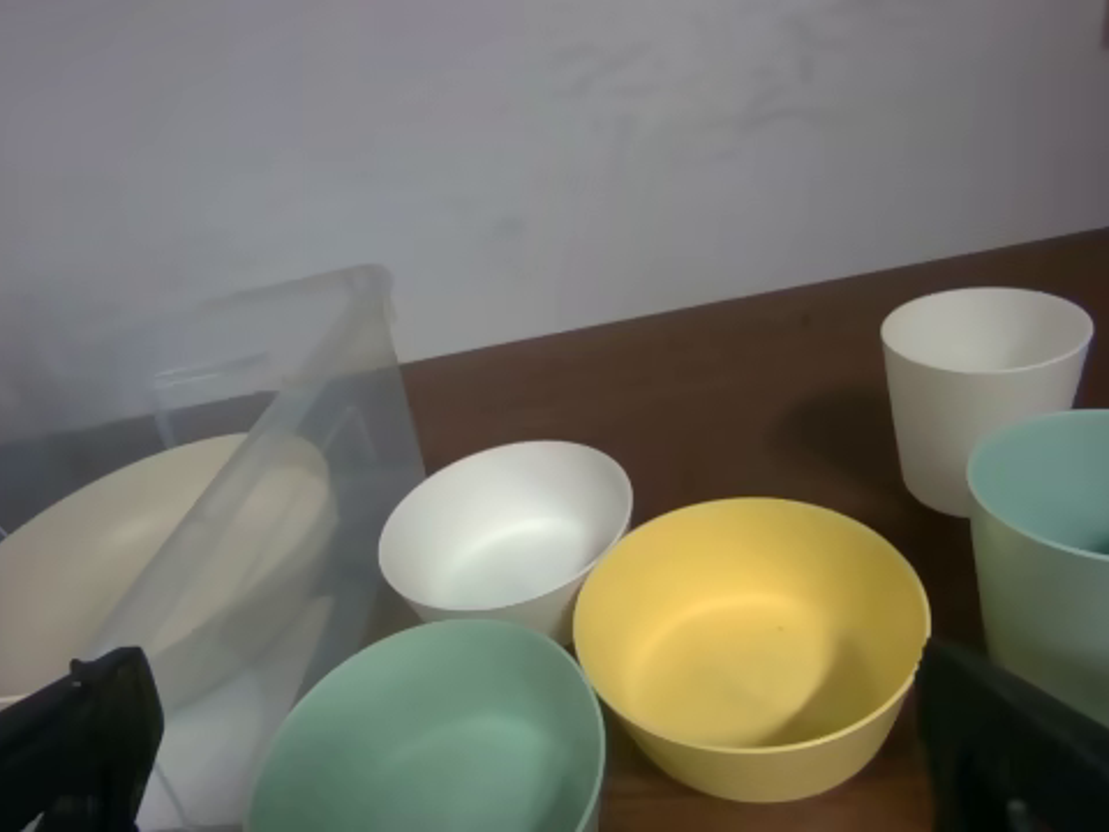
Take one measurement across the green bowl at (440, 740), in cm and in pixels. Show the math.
Physical size ≈ 11.4 cm
Edges: (283, 725), (601, 725)
Size in pixels = 601 − 283 = 318 px
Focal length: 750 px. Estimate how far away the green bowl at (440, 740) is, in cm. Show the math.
Depth = focal length × physical size ÷ size in pixels = 750 × 11.4 ÷ 318 = 26.9 cm
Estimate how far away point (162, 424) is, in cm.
47.0
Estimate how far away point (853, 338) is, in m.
0.501
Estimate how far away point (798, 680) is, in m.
0.284
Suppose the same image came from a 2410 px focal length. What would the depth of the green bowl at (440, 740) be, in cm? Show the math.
Depth = focal length × physical size ÷ size in pixels = 2410 × 11.4 ÷ 318 = 86.4 cm
